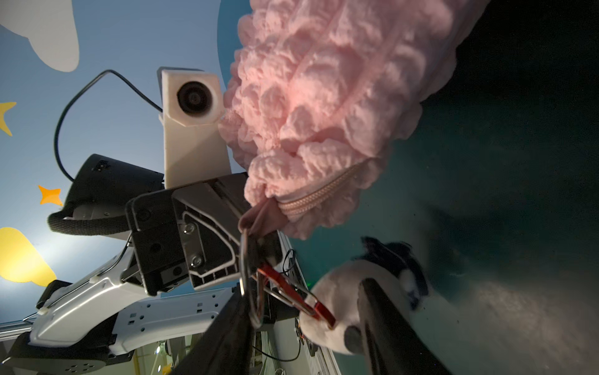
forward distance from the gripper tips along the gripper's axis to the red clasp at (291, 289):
0.013 m.
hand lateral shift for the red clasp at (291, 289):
0.005 m left.
